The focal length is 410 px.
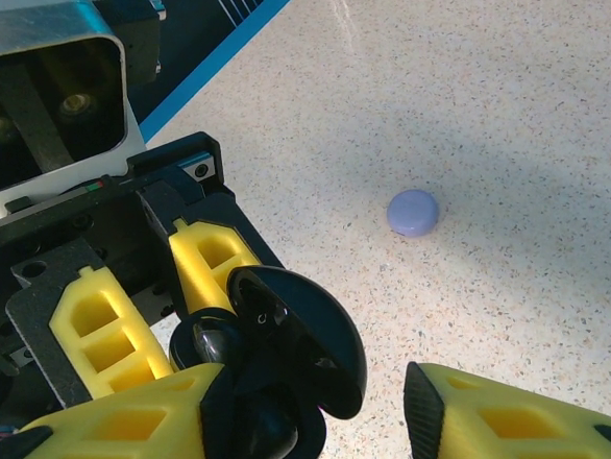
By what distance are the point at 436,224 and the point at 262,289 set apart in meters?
0.320

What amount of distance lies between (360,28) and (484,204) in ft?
1.129

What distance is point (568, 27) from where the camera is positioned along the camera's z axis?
0.440 metres

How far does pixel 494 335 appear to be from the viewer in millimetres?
327

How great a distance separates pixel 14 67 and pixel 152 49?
40mm

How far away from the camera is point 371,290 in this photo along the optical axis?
15.29 inches

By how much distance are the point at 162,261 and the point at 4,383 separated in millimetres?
387

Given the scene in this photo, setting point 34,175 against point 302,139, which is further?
point 302,139

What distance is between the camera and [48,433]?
0.203 feet

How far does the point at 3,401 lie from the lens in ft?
1.346

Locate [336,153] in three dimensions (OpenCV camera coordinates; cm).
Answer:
(3.7, -9.0, 48.9)

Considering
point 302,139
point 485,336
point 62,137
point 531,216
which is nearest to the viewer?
point 62,137

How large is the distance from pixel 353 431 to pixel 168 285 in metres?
0.247

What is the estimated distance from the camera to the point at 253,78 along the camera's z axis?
0.628 m

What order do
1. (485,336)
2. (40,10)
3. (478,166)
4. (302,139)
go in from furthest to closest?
(302,139), (478,166), (485,336), (40,10)

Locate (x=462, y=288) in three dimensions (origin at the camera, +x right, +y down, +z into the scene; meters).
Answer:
(0.138, 0.052, 0.355)

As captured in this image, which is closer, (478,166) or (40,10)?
(40,10)

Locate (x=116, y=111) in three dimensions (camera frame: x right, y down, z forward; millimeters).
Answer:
(-49, -31, 106)

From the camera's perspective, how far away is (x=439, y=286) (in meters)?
0.364

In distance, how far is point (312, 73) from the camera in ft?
1.897

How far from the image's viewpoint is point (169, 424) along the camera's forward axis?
6.4 centimetres

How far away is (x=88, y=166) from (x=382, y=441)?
0.298 metres

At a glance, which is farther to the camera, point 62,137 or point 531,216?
point 531,216
